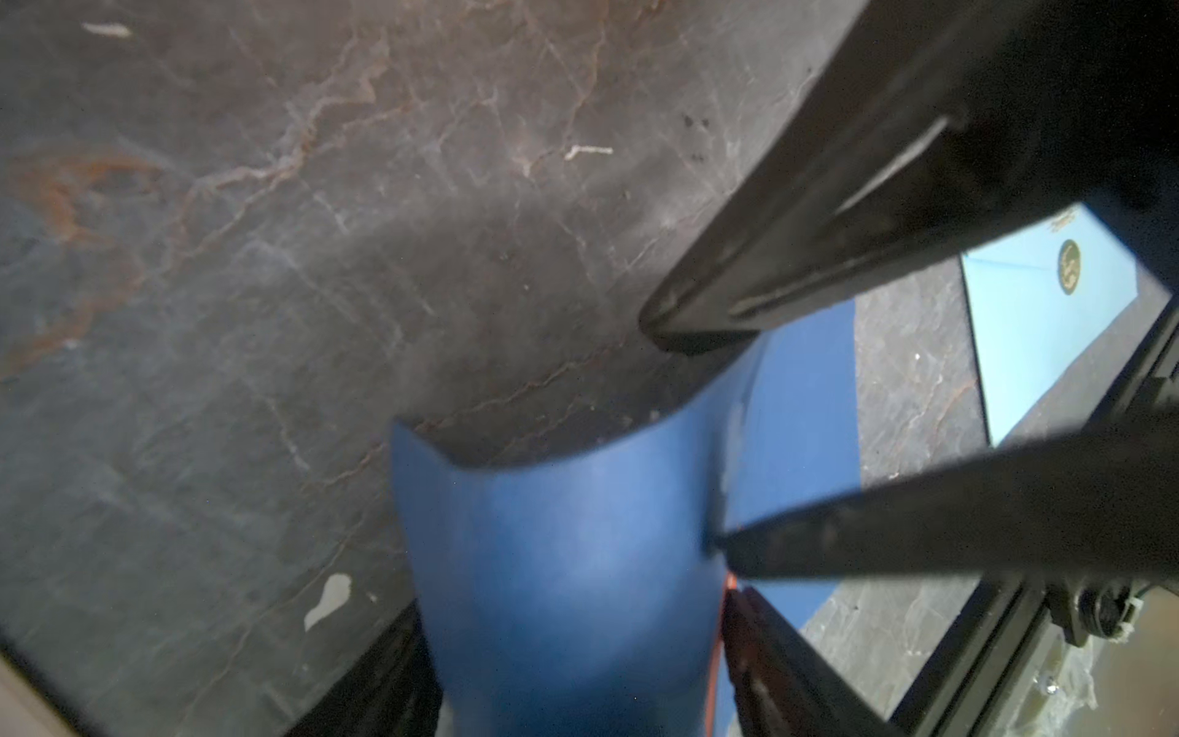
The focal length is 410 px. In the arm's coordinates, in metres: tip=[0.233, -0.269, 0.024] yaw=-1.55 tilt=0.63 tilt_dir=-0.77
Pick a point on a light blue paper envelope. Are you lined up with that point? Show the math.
Light blue paper envelope: pixel (1038, 323)
Spot straight below the gripper: (558, 570)
Offset right in the picture ~ 0.297 m
Offset up in the picture ~ 0.068 m
Picture right, in the arm's axes = (cos(yaw), sin(yaw)) = (cos(-1.55), sin(-1.55)) = (0.021, -1.000)
Picture up, in the arm's axes = (-sin(yaw), cos(yaw)) = (1.000, 0.021)
Move = offset right * picture right + offset up * picture up = 0.297 * (0.021, -1.000) + 0.068 * (1.000, 0.021) = (0.074, -0.296) m
Goal = tip + move = (0.233, -0.269) + (0.074, -0.296) = (0.307, -0.565) m
Length of the move = sqrt(0.074**2 + (-0.296)**2) = 0.305 m
Lined up (within 0.02 m)? 0.305 >= 0.02, so no
